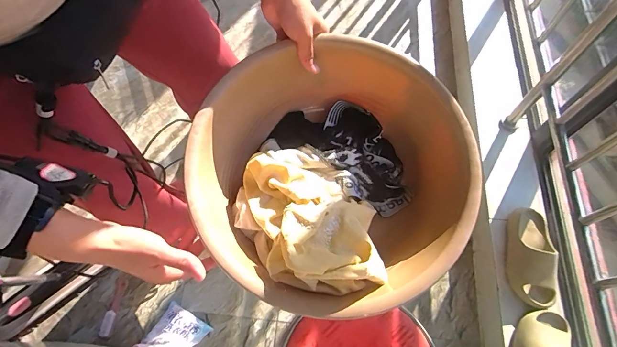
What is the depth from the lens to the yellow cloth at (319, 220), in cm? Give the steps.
Edges: (259, 151), (382, 285)
Real size across the view: about 22.9 cm
Size in the image = sqrt((382 - 259)^2 + (285 - 151)^2) = 182 px
Focal length: about 350 px
Distance = focal length * real size / size in the image = 350 * 22.9 / 182 = 44.0 cm
